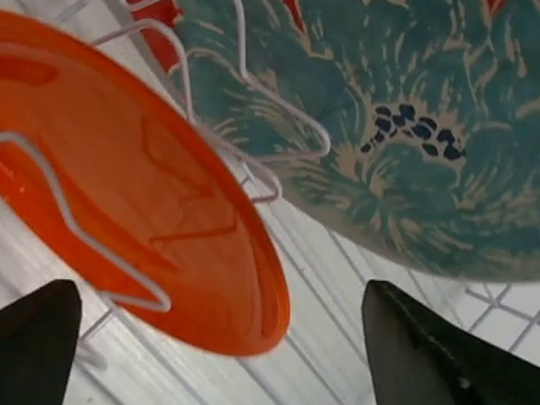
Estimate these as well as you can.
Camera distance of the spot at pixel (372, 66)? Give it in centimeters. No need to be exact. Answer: 22 centimeters
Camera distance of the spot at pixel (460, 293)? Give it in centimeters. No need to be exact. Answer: 41 centimeters
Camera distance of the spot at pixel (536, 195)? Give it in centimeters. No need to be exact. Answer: 20 centimeters
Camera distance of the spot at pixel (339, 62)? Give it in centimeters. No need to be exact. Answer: 22 centimeters
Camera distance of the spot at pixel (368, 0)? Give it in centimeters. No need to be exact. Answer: 19 centimeters
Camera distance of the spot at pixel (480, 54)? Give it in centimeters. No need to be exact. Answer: 18 centimeters
